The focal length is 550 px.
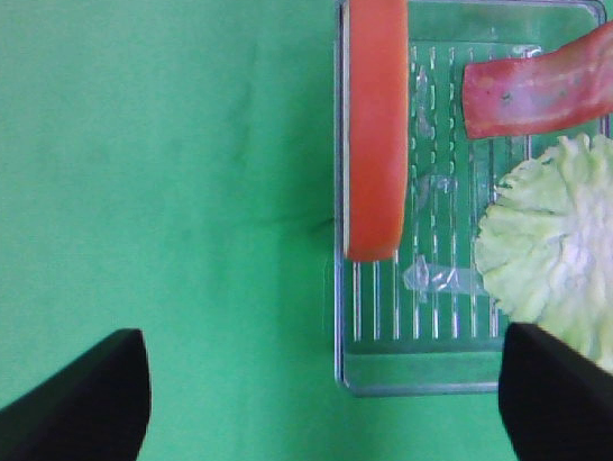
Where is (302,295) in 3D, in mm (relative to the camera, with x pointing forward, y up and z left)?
(304, -35, 2)

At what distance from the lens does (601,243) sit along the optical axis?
26.6 cm

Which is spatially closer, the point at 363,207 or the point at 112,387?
the point at 112,387

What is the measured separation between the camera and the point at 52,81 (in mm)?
294

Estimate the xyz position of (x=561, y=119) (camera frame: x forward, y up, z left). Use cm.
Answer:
(29.4, 5.9, -13.7)

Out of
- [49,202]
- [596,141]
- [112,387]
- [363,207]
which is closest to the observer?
[112,387]

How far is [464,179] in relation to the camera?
310 millimetres

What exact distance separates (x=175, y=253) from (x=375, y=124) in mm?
155

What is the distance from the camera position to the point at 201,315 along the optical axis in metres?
0.299

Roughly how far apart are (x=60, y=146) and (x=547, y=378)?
0.269m

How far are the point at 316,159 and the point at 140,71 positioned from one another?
104 mm

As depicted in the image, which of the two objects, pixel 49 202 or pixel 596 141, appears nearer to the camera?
pixel 596 141

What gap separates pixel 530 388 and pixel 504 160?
229 millimetres

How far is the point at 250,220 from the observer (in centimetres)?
30.1

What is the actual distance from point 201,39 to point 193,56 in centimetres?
1.0

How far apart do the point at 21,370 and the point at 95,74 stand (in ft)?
0.516

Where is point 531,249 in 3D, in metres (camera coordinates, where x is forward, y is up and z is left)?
(0.299, -0.010, -0.122)

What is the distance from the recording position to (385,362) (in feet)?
1.008

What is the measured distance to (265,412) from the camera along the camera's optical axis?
0.302 metres

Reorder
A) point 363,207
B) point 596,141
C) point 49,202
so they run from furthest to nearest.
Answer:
1. point 49,202
2. point 596,141
3. point 363,207

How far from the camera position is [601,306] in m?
0.266

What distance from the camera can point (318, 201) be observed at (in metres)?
0.304

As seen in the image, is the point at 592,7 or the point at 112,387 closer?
the point at 112,387
